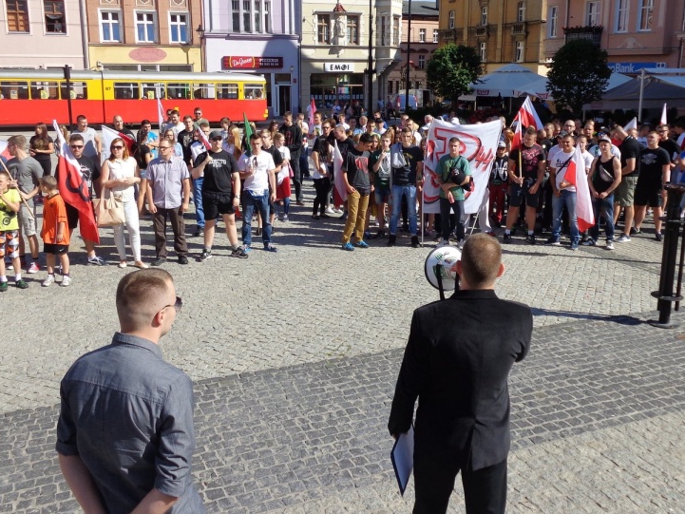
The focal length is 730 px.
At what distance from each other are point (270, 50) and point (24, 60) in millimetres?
15199

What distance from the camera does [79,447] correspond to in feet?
8.46

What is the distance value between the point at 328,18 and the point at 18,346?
4700 centimetres

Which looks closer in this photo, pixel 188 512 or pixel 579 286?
pixel 188 512

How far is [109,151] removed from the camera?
10.7 meters

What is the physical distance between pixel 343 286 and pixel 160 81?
30313 mm

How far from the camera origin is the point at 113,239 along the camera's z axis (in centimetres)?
1192

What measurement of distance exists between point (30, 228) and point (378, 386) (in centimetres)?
595

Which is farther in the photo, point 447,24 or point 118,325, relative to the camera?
point 447,24

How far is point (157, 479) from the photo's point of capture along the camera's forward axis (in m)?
2.45

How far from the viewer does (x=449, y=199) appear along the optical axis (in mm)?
10740

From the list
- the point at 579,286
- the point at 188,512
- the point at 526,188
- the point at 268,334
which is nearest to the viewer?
the point at 188,512

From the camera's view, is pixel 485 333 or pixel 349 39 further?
pixel 349 39

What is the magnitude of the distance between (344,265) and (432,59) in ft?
98.1

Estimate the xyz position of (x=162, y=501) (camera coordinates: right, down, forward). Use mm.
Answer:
(-602, 819, 2456)

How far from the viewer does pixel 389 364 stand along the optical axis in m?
6.48

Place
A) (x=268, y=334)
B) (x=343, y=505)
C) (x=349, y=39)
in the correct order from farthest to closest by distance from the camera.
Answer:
(x=349, y=39), (x=268, y=334), (x=343, y=505)

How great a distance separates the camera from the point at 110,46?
44679 millimetres

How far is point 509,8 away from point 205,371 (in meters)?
49.6

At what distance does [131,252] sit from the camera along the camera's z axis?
11202 millimetres

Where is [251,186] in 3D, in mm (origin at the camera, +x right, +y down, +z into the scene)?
(-1327, -1024, 10635)

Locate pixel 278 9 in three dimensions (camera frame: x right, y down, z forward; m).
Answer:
(-4.28, -16.62, 49.08)

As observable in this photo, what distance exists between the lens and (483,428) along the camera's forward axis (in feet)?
10.0
